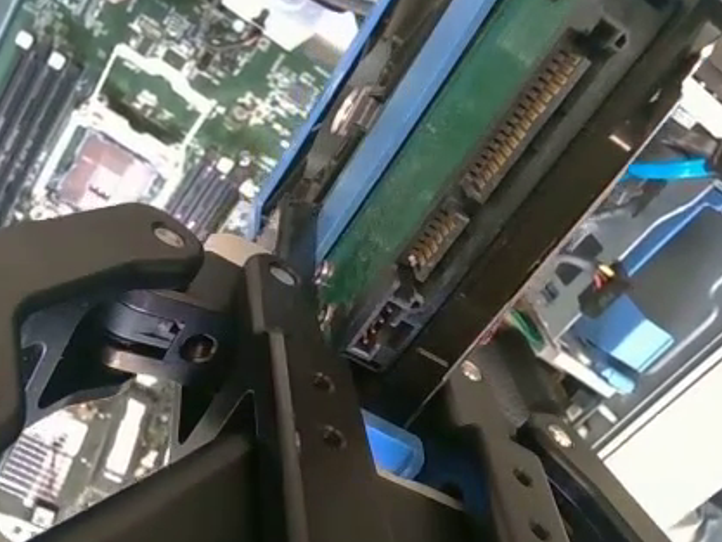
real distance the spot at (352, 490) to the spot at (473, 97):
70 millimetres.
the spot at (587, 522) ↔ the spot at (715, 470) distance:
652 millimetres.
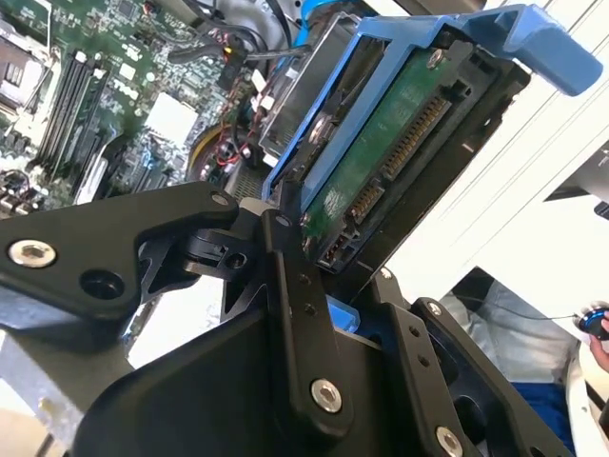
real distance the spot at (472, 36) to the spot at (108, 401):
113 millimetres.
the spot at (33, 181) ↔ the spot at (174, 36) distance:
251 millimetres.
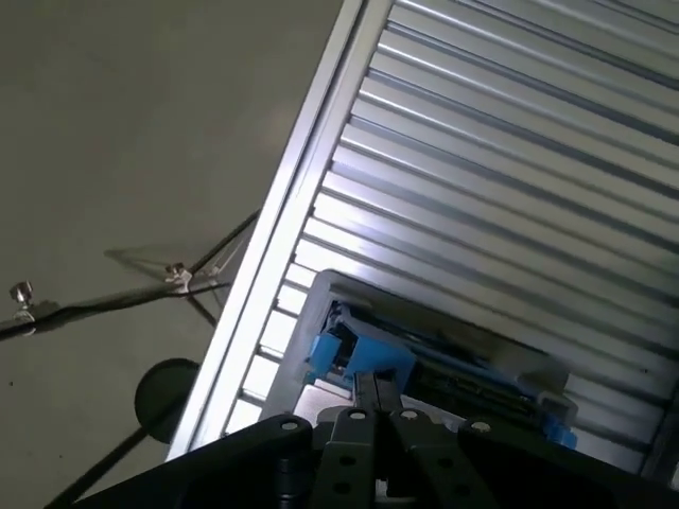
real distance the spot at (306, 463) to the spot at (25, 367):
1392 millimetres.
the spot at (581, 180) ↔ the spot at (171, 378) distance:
1083 millimetres.
